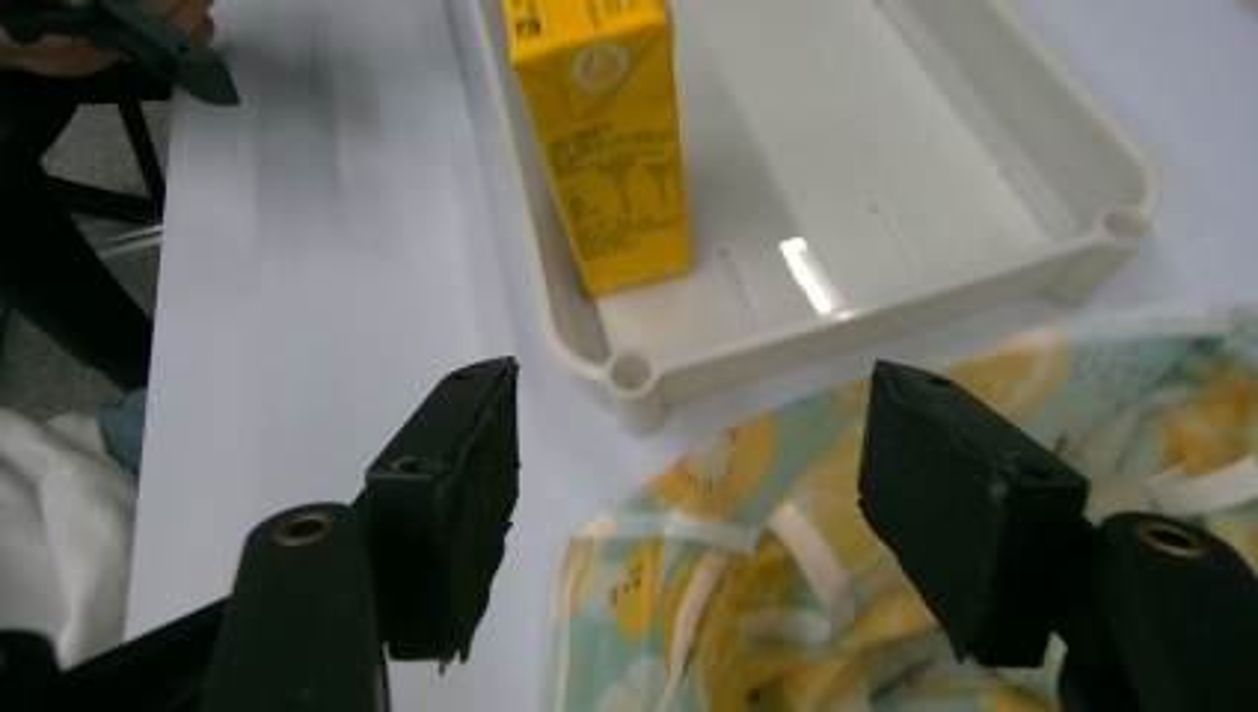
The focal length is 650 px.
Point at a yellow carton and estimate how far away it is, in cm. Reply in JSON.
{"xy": [591, 45], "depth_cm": 15.9}
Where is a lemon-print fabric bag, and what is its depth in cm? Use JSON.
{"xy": [740, 603], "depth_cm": 14.5}
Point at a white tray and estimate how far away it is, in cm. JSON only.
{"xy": [924, 185], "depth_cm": 25.9}
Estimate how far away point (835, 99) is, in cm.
28.9
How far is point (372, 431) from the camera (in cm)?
23.8
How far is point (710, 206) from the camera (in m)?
0.27
